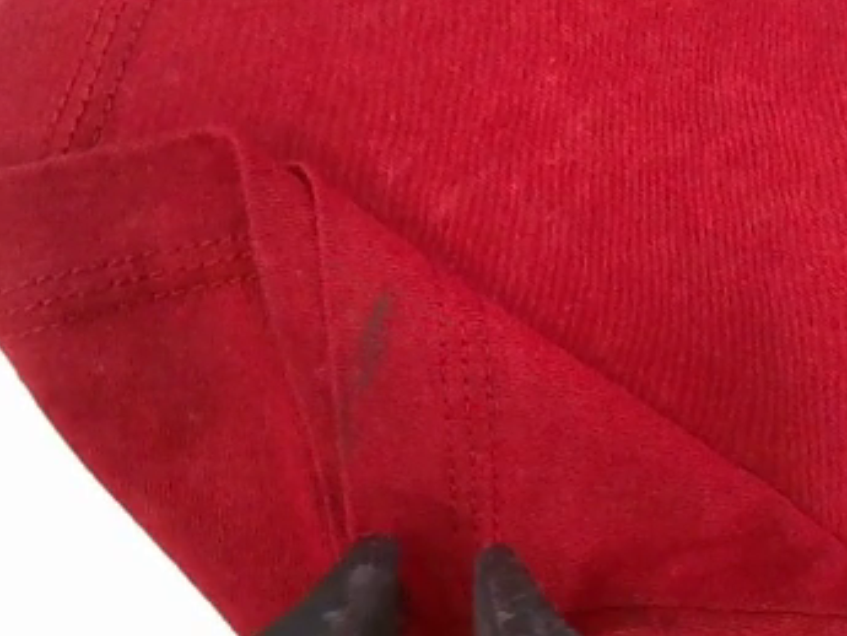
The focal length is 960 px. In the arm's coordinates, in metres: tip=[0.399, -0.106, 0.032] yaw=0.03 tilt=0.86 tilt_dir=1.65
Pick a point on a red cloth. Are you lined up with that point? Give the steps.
Red cloth: at (737, 236)
Spot straight below the gripper: (435, 562)
Error right in the picture ≈ 0.049 m
Error up in the picture ≈ 0.053 m
Picture right, in the arm's axes = (cos(yaw), sin(yaw)) = (cos(0.03), sin(0.03)) = (1.000, 0.030)
Picture up, in the arm's axes = (-sin(yaw), cos(yaw)) = (-0.030, 1.000)
Move = error right × picture right + error up × picture up = 0.049 × (1.000, 0.030) + 0.053 × (-0.030, 1.000) = (0.047, 0.054) m
New position = tip + move = (0.399, -0.106) + (0.047, 0.054) = (0.446, -0.052) m
Length of the move = √(0.047² + 0.054²) = 0.072 m
Lined up (within 0.02 m)? 0.072 ≥ 0.02, so no
